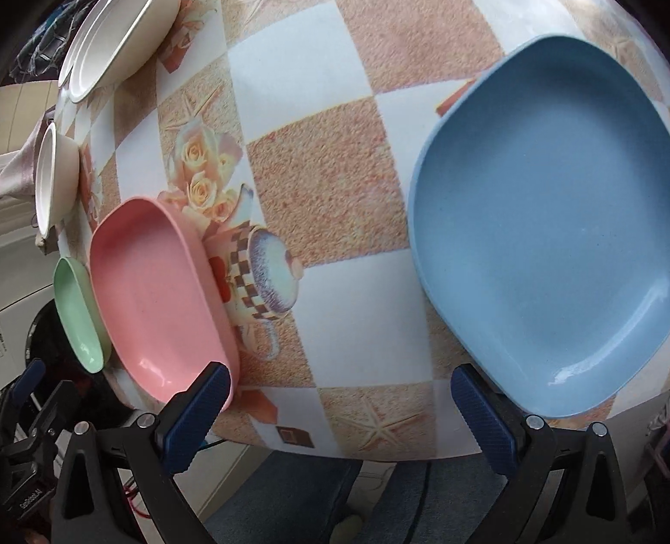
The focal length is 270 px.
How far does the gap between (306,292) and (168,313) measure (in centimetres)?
11.7

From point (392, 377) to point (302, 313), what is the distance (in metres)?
0.064

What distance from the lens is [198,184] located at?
0.143 m

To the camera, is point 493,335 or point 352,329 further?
point 352,329

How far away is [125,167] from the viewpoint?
16.1 centimetres

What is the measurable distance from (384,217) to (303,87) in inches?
3.11

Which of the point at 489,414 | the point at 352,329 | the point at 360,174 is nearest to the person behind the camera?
the point at 489,414

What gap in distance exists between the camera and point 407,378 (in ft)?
0.457

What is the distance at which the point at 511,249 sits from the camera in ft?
0.321

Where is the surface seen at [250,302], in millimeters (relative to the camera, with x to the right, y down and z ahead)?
(-51, 18, 155)

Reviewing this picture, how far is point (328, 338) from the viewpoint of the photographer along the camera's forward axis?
0.147 m

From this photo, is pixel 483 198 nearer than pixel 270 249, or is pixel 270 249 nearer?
pixel 483 198

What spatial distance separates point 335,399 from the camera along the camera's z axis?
0.160 metres

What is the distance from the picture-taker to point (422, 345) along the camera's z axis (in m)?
0.131

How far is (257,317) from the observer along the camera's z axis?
0.157 m

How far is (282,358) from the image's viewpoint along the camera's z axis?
16.1 cm

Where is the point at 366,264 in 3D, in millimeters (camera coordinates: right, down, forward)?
(15, -4, 129)

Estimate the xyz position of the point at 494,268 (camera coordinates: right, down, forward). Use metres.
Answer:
(0.070, -0.003, 0.103)

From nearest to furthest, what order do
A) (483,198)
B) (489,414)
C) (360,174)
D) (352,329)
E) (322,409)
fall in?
1. (489,414)
2. (483,198)
3. (360,174)
4. (352,329)
5. (322,409)

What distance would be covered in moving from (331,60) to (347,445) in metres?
0.247

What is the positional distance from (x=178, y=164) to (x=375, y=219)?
0.132 metres

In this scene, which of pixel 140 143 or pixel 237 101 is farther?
pixel 140 143

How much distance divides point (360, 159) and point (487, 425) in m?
0.119
